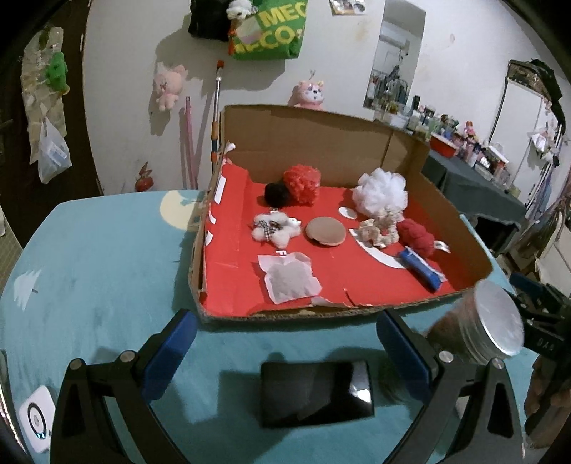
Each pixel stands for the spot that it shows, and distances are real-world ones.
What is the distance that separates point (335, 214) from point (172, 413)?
0.325 metres

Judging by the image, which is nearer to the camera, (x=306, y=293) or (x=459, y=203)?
(x=306, y=293)

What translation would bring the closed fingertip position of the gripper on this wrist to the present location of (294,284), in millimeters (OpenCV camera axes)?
(9, 2, 87)

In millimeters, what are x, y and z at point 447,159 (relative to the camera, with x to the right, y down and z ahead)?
(786, -428, 785)

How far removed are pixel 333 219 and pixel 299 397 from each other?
24.1cm

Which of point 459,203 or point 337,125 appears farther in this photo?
point 459,203

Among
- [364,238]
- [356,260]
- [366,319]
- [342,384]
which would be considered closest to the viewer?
[342,384]

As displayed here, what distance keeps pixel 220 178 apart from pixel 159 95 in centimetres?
101.4

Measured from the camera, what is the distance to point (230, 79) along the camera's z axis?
862 mm

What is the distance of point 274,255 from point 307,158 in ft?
0.614

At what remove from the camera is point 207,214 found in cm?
20.6

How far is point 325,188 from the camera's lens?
15.03 inches

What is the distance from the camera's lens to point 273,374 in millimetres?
107

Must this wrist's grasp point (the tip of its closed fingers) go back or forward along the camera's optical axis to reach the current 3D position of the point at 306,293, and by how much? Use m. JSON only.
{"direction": "forward", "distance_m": 0.085}

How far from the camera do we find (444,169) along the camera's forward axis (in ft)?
2.087

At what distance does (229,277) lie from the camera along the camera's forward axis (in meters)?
0.203

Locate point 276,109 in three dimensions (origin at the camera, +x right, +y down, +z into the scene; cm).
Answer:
(-1.4, -20.6, 27.8)

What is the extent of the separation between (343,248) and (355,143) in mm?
190

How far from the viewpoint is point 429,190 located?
32.2cm

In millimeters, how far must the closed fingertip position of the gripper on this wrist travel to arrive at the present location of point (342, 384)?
60

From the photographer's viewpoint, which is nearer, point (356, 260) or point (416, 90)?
point (356, 260)

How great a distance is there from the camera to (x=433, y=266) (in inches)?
10.98

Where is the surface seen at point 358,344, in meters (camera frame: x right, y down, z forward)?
(0.071, 0.094, 0.191)

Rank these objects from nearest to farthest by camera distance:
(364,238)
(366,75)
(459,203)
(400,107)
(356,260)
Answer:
(356,260)
(364,238)
(459,203)
(366,75)
(400,107)

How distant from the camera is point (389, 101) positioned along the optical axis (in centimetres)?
98.8

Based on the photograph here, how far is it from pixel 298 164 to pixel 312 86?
881 mm

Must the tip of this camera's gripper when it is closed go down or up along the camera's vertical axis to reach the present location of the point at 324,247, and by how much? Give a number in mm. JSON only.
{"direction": "up", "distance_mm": 35}
